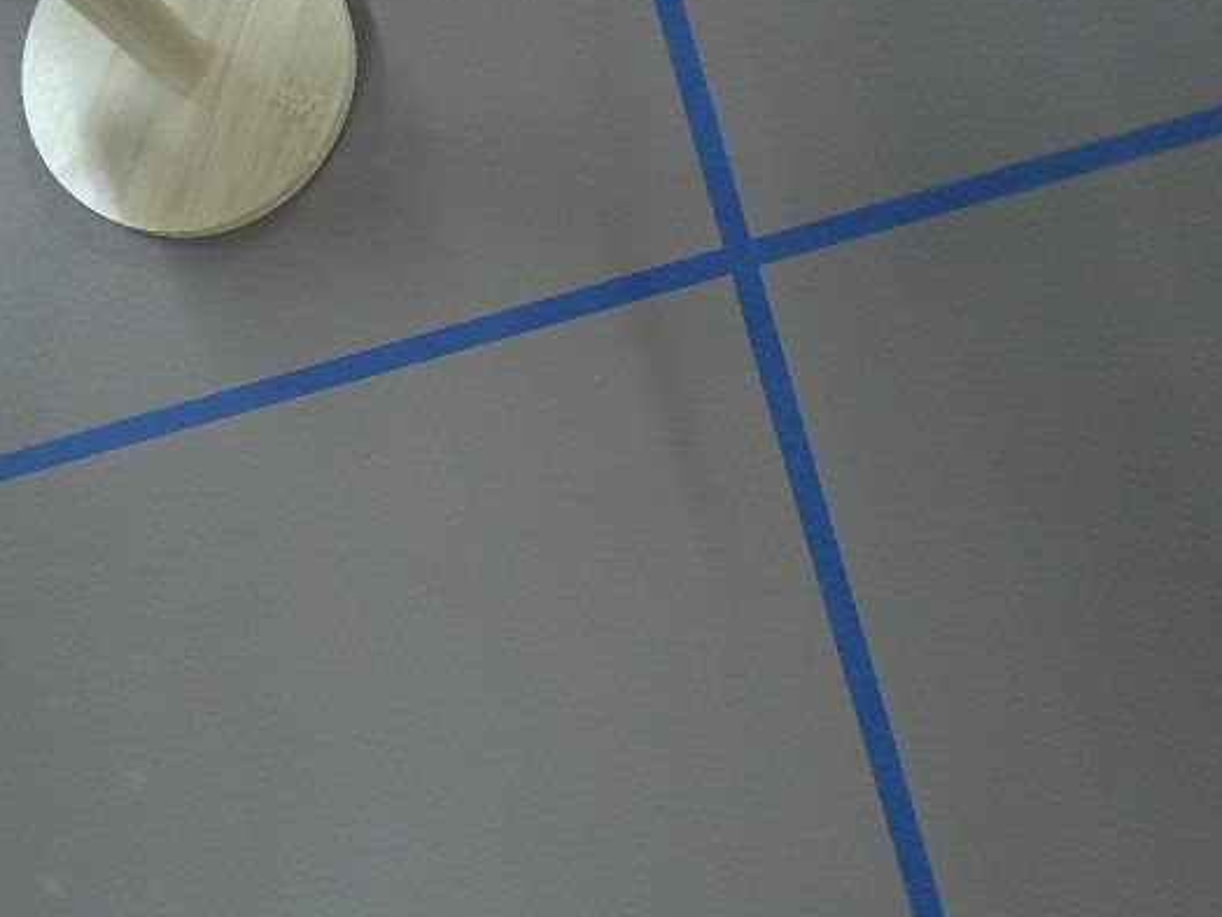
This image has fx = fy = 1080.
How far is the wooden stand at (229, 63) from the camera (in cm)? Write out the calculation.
True span ≈ 12.7 cm
Opposite edges: (24, 63), (353, 63)
Span in the image = 353 − 24 = 329 px
Depth = focal length × true span / span in the image = 1080 × 12.7 / 329 = 41.7 cm
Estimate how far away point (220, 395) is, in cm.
40.6
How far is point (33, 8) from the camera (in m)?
0.424
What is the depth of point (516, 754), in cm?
38.6
